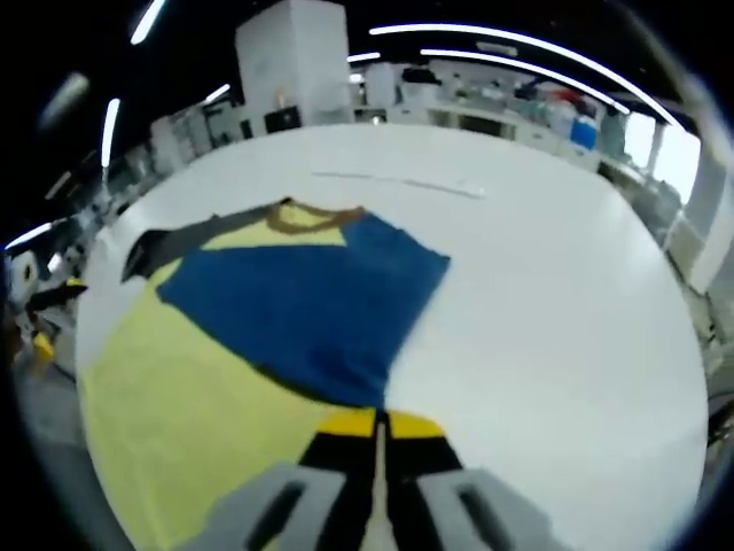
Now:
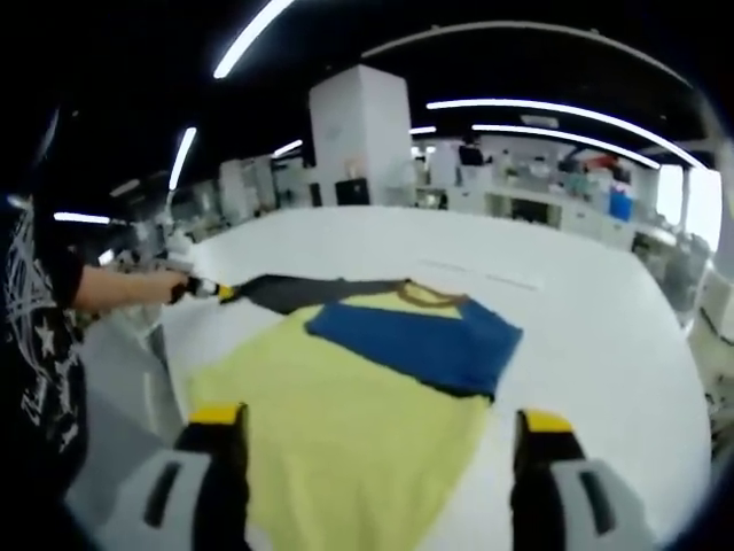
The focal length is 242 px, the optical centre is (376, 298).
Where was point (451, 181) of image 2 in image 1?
[390, 100]
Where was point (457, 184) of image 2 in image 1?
[396, 102]
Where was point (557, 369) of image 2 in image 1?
[513, 331]
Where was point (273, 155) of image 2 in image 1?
[204, 102]
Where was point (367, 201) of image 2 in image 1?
[297, 127]
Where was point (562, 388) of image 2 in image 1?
[521, 373]
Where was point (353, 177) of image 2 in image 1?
[283, 106]
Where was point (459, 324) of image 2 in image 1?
[338, 253]
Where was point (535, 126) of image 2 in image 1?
[490, 54]
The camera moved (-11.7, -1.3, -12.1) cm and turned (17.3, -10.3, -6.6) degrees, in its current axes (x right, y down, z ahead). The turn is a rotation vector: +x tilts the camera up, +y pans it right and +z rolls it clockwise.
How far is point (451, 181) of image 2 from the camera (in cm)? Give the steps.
Match in image 1: (390, 100)
Lens distortion: too large to triangulate
Depth ~ 224.2 cm
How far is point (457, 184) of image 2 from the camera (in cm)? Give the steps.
Match in image 1: (396, 102)
Lens distortion: too large to triangulate
Depth ~ 226.0 cm
